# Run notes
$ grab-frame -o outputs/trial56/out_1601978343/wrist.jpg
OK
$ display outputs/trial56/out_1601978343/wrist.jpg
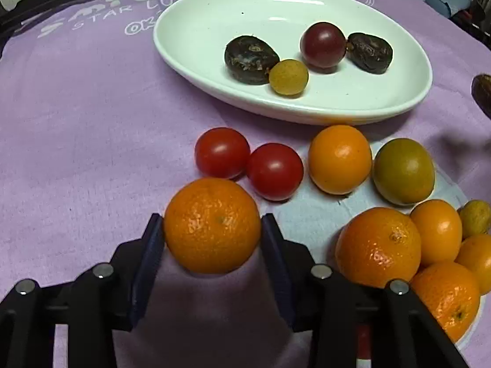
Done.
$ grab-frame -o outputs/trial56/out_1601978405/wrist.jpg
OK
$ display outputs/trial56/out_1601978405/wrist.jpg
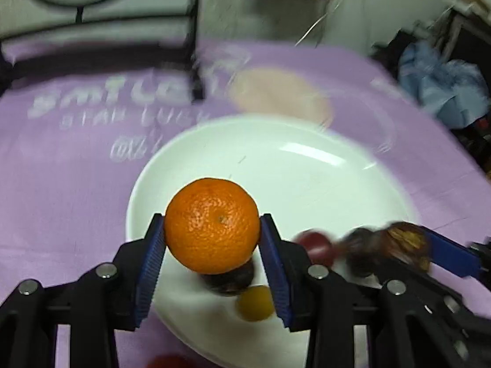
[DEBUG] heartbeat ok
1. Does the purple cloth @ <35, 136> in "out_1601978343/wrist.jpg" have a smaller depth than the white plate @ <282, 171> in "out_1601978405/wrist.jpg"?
Yes
